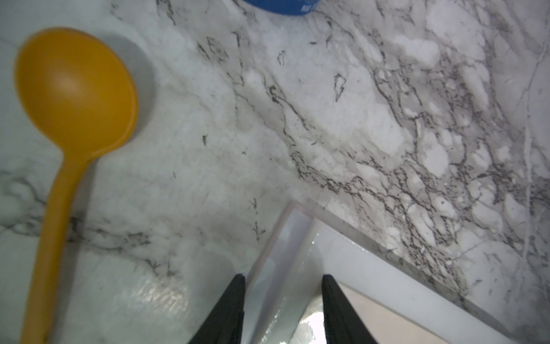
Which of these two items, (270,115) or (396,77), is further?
(396,77)

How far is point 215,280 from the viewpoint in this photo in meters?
0.093

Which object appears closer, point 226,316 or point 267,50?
point 226,316

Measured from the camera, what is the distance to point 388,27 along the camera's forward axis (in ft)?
0.402

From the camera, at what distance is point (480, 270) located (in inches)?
5.31

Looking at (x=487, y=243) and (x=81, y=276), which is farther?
(x=487, y=243)

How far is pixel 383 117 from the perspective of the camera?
11.9 centimetres

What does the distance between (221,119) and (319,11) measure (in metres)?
0.082

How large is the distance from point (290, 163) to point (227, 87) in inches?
1.92

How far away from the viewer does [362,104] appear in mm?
116

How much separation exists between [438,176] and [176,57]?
0.554 ft

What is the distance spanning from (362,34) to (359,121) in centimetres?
5.1

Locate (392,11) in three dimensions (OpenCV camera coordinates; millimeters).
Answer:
(72, -99, 124)

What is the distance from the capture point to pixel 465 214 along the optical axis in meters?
0.133

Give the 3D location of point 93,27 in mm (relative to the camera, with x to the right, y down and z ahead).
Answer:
(-82, -60, 84)

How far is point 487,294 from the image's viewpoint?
0.445 feet

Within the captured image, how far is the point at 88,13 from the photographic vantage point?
0.083 m
